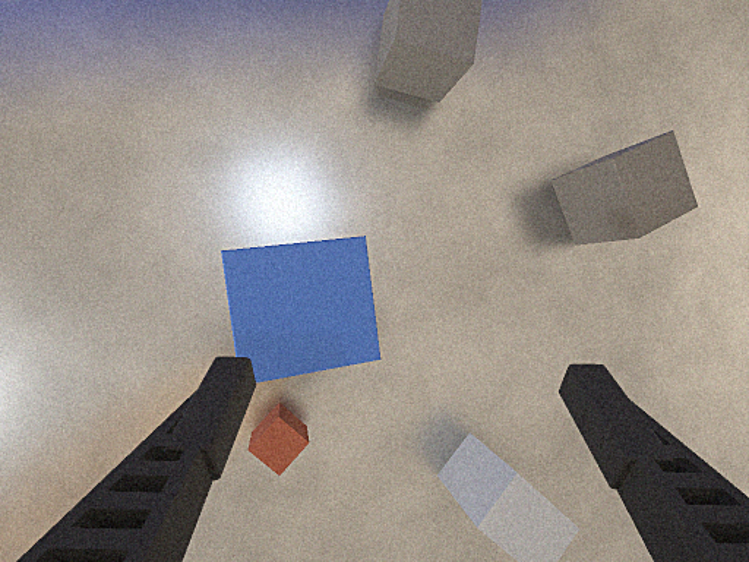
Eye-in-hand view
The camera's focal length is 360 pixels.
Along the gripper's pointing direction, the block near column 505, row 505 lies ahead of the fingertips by 3.7 centimetres.
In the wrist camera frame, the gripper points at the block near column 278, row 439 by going down.
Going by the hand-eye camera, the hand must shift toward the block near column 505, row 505 down.
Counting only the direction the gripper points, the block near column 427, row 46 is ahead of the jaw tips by 17.1 centimetres.
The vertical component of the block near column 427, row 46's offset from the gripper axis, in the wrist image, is 9.1 centimetres up.
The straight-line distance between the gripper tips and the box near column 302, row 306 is 9.5 centimetres.
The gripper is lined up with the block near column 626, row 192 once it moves 15.4 centimetres right and 0.9 centimetres up.
